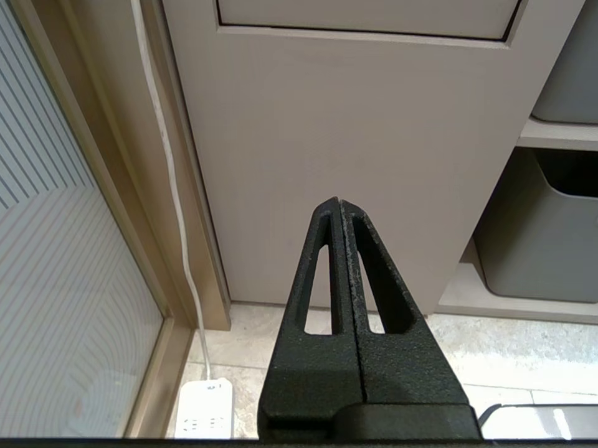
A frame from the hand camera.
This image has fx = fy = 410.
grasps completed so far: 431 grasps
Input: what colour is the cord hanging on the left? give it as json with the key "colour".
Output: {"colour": "white"}
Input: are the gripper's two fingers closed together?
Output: yes, the two fingers are pressed together.
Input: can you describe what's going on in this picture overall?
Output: a closed black gripper is pointing toward a plain, light-coloured panel that stands on a pale tiled floor. on the left there's a striped translucent panel in a tan frame, with a white cord running down to a white power strip. on the right, grey containers sit on shelves.
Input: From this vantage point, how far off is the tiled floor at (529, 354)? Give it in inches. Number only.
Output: 31.0
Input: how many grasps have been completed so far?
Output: 431 grasps have been completed so far.
